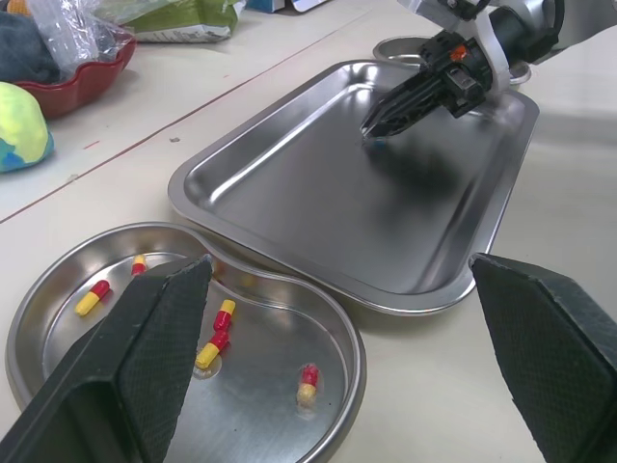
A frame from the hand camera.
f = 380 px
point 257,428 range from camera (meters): 0.165
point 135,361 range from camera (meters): 0.060
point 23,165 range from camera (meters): 0.291
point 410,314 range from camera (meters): 0.185
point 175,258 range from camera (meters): 0.230
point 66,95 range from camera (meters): 0.339
